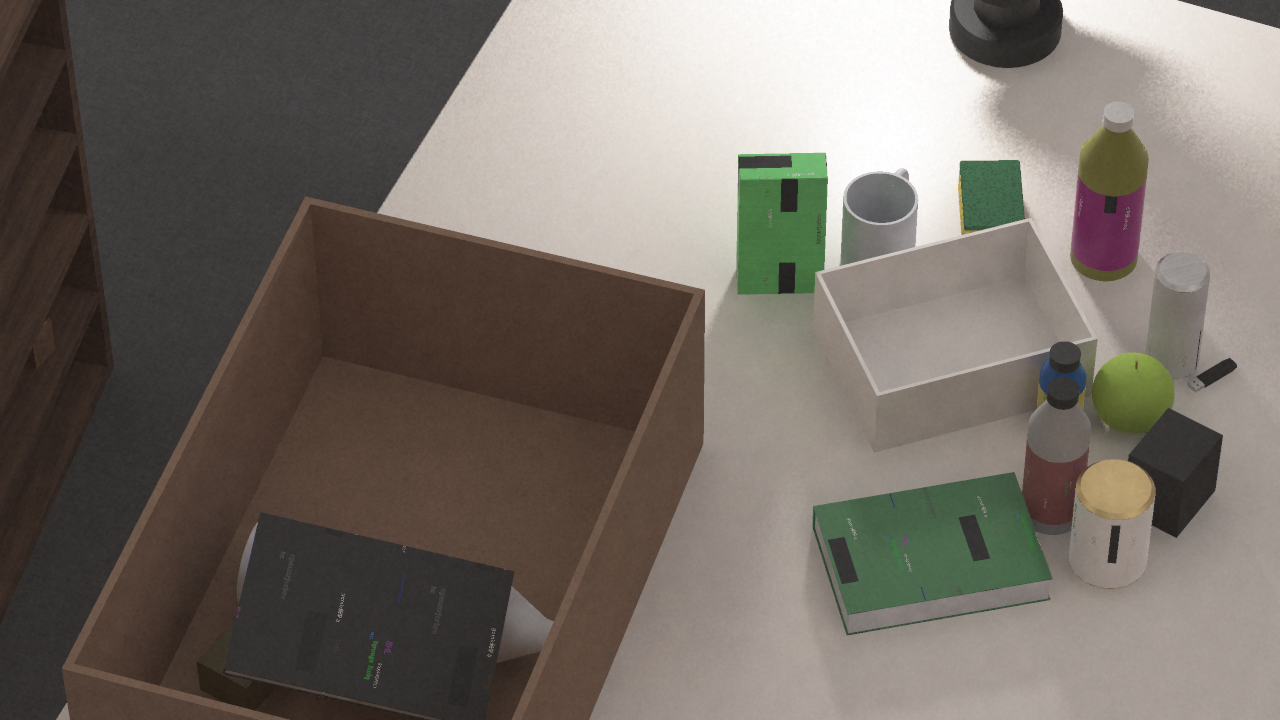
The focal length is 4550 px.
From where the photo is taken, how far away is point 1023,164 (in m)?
4.682

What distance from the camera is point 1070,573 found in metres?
4.319

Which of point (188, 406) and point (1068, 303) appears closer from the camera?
point (1068, 303)

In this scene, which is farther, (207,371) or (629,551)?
(207,371)

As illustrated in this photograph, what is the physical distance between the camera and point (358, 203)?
18.441ft

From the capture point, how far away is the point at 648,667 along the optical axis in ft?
13.929

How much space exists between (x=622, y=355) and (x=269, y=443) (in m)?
0.353

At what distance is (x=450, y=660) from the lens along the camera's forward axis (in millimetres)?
4136

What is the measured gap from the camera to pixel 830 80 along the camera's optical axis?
15.632 feet

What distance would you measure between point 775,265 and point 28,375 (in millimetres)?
1100

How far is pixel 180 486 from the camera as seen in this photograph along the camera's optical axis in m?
4.151

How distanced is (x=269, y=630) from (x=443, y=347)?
43.4cm

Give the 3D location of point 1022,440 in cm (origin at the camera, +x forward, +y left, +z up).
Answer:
(443.1, -37.2, -7.8)

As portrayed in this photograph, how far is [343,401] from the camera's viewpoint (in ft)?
14.646

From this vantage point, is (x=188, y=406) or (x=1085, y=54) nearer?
(x=1085, y=54)

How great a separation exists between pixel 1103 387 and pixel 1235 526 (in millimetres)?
185

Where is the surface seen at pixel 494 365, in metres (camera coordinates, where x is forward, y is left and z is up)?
(4.431, 0.142, -0.005)
